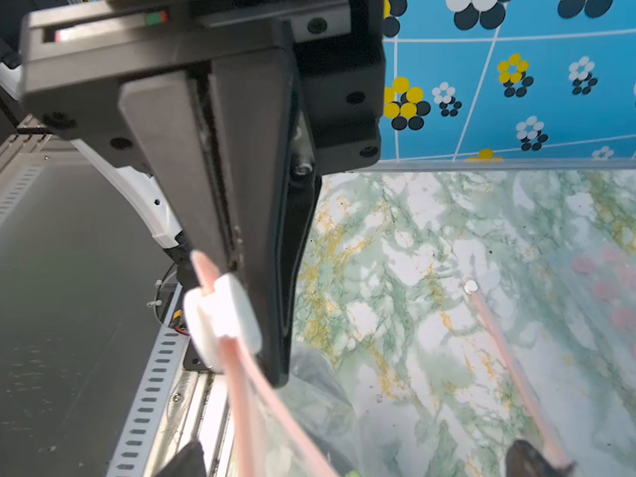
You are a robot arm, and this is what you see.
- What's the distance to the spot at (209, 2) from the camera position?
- About 0.112 m.
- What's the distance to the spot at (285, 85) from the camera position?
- About 0.103 m.
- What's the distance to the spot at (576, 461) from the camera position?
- About 0.388 m.
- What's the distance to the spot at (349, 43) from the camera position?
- About 0.123 m.
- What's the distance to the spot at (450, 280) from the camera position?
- About 0.533 m.
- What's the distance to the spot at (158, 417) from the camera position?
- About 0.465 m.
